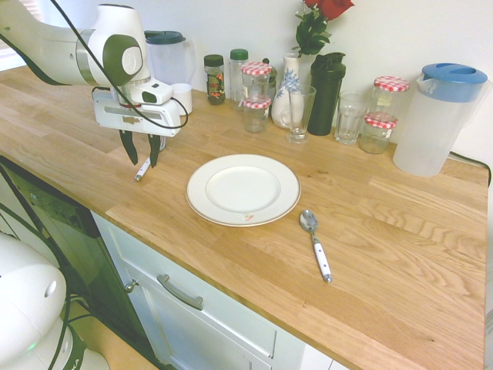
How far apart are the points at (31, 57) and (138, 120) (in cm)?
22.2
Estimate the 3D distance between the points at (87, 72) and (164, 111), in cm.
16.5
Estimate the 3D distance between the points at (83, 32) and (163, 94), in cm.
17.4
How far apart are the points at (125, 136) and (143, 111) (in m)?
0.10
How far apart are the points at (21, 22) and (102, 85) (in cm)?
13.6
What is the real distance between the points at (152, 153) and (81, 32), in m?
0.29
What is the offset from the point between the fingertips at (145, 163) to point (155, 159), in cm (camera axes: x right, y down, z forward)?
3.6, -0.7, -2.9
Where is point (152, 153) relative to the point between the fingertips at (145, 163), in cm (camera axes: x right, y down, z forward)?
2.9, -2.1, -3.8
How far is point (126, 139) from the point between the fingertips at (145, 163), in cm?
7.5
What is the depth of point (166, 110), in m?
0.64
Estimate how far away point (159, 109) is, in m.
0.64
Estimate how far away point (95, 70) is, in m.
0.51
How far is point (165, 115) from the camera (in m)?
0.65
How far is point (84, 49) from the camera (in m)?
0.50
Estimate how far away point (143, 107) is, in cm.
64.5
